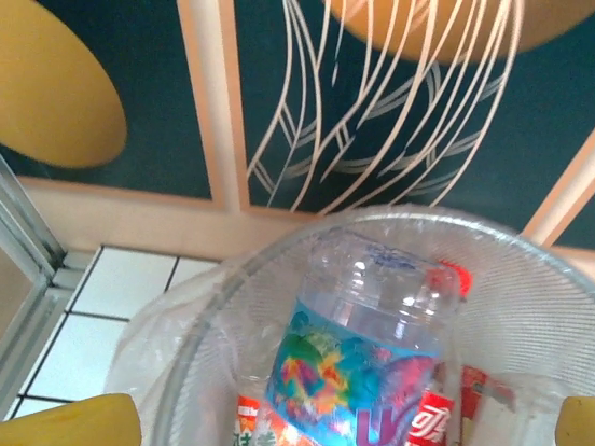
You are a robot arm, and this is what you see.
(1) Going to the red label located at (424, 441) and then back again, does the gripper move leftward first, in the camera's view? Answer in JSON.
Solution: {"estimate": "no"}
(2) Would packing the red label located at (424, 441) away shrink the tally of items right of the gripper in the camera's view? Answer in JSON.
Solution: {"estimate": "yes"}
